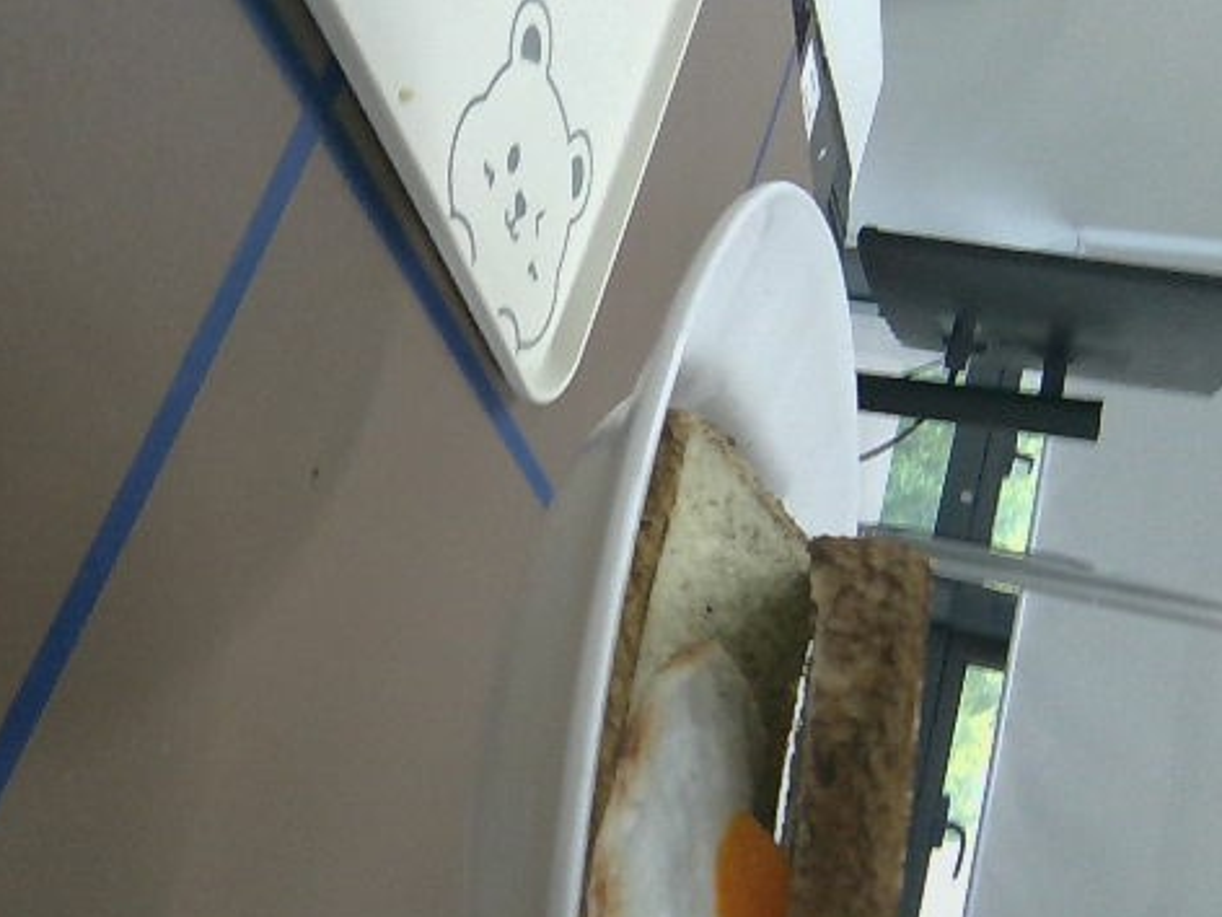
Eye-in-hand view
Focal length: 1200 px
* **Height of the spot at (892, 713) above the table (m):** 0.170
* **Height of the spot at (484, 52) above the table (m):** 0.000
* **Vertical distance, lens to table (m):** 0.183
